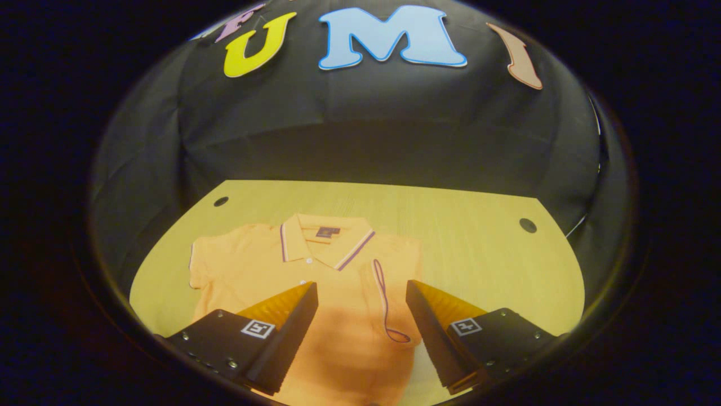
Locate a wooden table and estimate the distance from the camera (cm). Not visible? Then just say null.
<479, 247>, 25.4 cm
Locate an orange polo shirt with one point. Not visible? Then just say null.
<333, 287>
